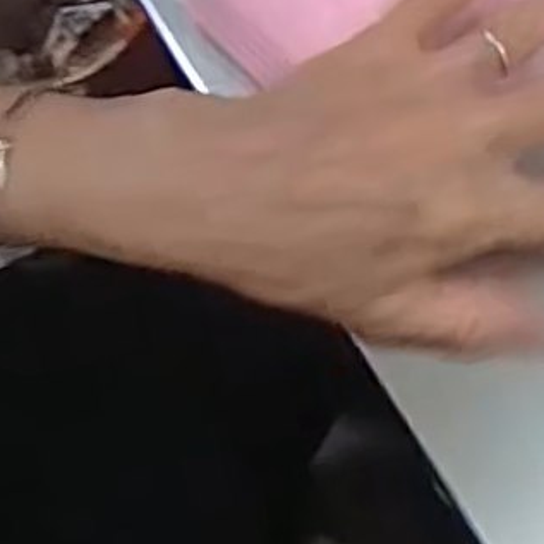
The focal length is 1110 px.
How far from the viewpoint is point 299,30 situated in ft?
1.231

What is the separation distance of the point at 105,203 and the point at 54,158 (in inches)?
0.88

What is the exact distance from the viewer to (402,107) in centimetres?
32.8

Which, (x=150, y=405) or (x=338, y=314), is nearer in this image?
(x=338, y=314)

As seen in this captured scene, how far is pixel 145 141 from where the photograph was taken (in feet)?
1.087

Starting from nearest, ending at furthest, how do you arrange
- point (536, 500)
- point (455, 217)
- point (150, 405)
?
1. point (455, 217)
2. point (150, 405)
3. point (536, 500)

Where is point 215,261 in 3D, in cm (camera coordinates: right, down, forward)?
(-1.7, -0.3, 33.7)

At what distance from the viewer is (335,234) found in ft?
1.086

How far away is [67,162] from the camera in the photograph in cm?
33.7

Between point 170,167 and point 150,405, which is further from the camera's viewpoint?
point 150,405

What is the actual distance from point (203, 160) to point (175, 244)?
0.027m

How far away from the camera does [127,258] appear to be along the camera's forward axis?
0.340 meters

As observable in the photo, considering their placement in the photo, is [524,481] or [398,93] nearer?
[398,93]

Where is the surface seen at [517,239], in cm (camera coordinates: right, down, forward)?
(7.6, -1.0, 34.1)

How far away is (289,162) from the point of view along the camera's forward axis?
1.074ft

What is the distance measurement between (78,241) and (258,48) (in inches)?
3.64

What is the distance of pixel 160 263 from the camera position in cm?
33.9

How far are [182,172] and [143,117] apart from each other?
0.072 ft

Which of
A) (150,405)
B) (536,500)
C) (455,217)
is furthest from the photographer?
(536,500)

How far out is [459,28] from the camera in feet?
1.155

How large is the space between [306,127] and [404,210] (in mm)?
38

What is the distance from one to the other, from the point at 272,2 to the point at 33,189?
10.2cm

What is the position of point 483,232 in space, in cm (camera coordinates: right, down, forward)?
(6.5, -1.2, 33.6)
